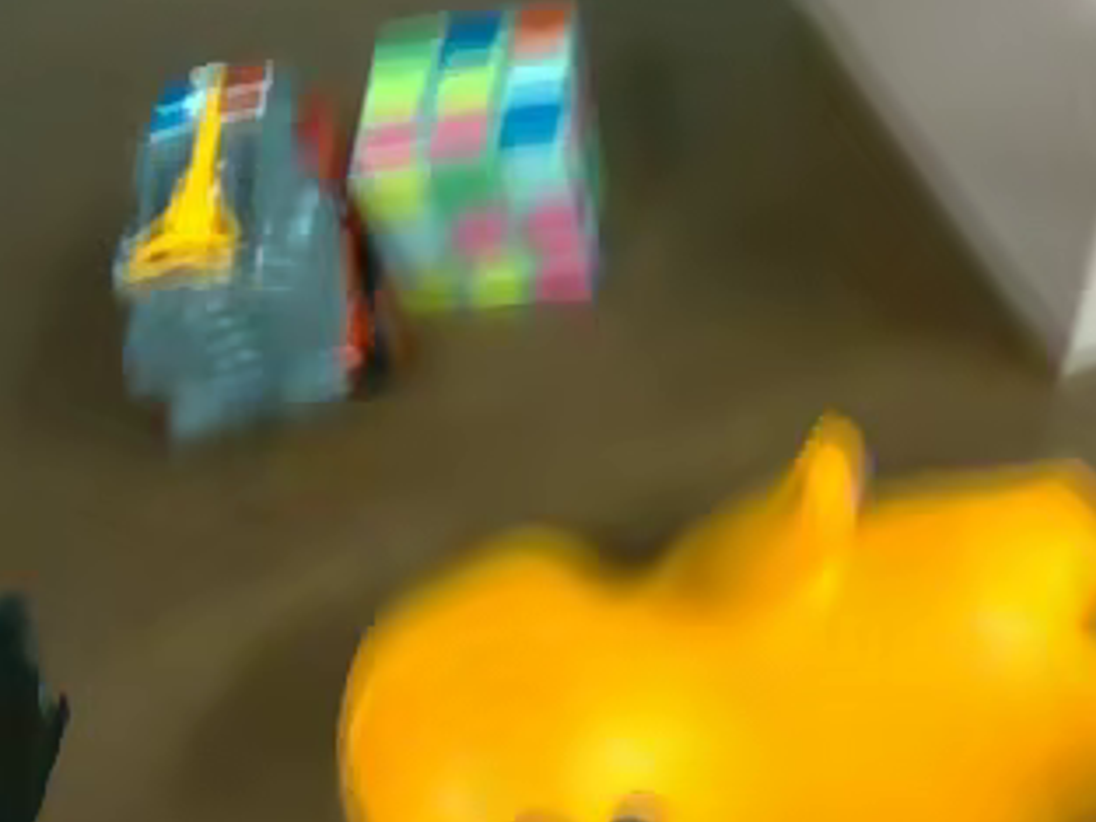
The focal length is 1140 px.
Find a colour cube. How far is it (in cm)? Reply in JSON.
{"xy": [477, 162], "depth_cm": 28.5}
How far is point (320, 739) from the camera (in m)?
0.248
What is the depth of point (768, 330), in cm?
30.9
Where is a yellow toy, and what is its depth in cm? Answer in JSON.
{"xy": [814, 704], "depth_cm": 18.9}
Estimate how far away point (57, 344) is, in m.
0.343
